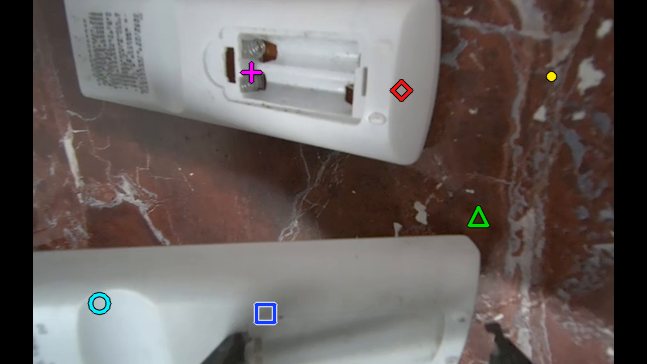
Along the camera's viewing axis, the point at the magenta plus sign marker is thirteen centimetres out.
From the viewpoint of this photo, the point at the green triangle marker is eleven centimetres away.
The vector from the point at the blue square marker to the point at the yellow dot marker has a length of eleven centimetres.
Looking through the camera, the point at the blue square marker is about ten centimetres away.
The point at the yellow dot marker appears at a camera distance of nine centimetres.
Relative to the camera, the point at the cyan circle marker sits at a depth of nine centimetres.
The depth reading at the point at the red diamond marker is nine centimetres.
